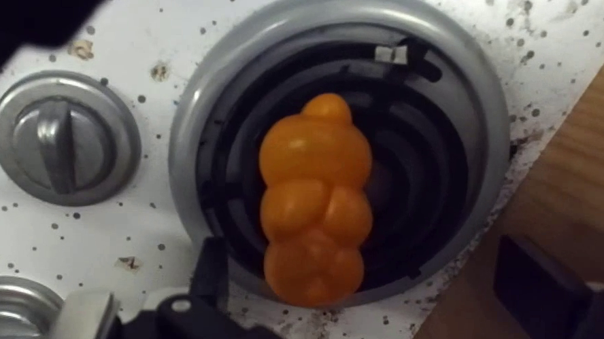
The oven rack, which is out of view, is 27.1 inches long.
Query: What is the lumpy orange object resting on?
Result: The lumpy orange object is resting on the black burner.
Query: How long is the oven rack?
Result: 27.1 inches
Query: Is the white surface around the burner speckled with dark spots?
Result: Yes, the white surface has dark specks scattered over it.
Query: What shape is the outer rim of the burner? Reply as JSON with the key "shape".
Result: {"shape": "round"}
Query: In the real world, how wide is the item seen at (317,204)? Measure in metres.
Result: 0.037 m wide.
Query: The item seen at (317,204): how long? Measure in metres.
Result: It's 0.075 m long.
